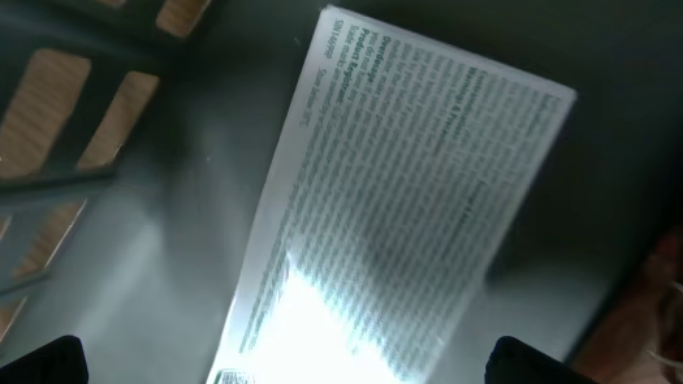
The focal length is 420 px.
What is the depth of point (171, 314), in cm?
13.3
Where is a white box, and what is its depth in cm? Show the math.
Pixel: (410, 210)
Edge pixels: (254, 224), (471, 296)
Size in the image = sqrt((471 - 254)^2 + (296 - 224)^2) = 229 px
Physical size ≈ 6.3 cm
Distance from the camera = focal length * physical size / size in the image = 420 * 6.3 / 229 = 11.6 cm
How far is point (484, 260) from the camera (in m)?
0.112
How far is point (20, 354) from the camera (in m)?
0.139
